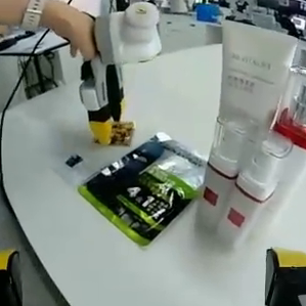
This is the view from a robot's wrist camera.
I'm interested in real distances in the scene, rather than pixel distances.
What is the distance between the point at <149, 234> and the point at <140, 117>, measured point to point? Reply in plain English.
Around 241 mm, point to point.
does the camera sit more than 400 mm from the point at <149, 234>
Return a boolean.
False
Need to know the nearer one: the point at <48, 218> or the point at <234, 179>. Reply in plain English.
The point at <234, 179>, I think.
